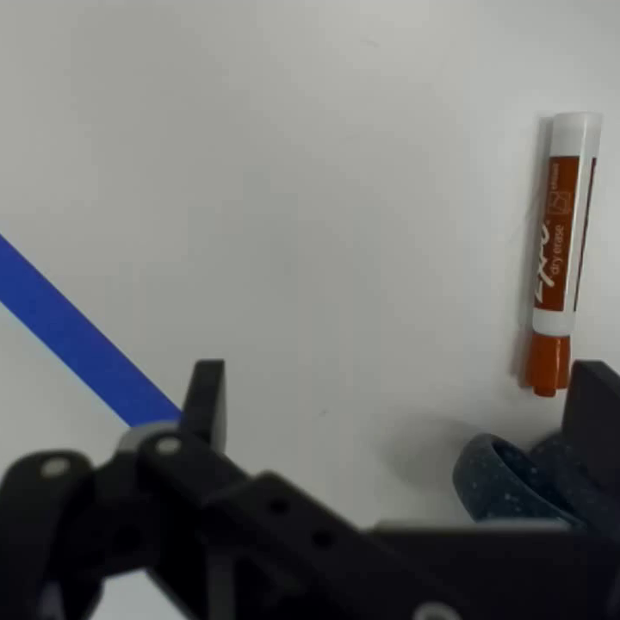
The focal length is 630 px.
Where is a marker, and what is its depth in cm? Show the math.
Location: (574, 139)
Opposite edges: (541, 395), (577, 113)
Size in pixels = sqrt((577 - 541)^2 + (395 - 113)^2) = 284 px
Actual size ≈ 12.4 cm
Distance = focal length * actual size / size in pixels = 630 * 12.4 / 284 = 27.5 cm
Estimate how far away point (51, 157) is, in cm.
28.3
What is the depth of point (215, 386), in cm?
13.9
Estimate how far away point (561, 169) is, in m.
0.270
